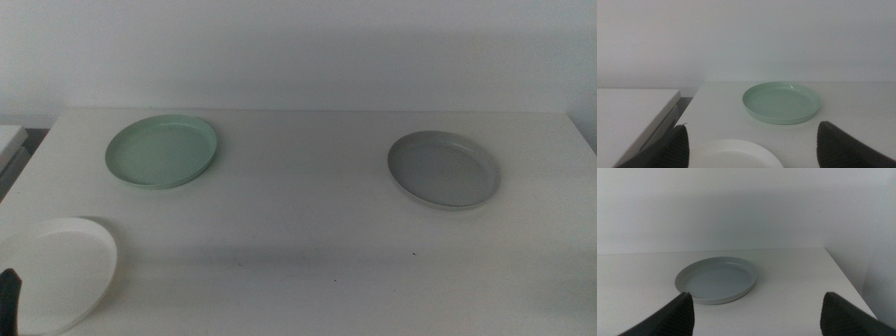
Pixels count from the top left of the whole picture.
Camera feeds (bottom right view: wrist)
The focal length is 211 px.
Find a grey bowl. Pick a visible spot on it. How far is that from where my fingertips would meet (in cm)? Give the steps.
Where the fingertips would meet: at (758, 307), depth: about 11.9 cm
Grey bowl: at (716, 280), depth: about 49.4 cm
Forward = object depth - fingertip depth = 49.4 - 11.9 = 37.5 cm
Right of the fingertips: about -7.6 cm
Down from the fingertips: about 3.6 cm
Distance = sqrt(forward^2 + right^2 + down^2) = sqrt(37.5^2 + (-7.6)^2 + 3.6^2) = 38.4 cm
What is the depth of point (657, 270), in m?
0.562
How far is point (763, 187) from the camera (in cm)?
58.5
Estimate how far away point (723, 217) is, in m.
0.625
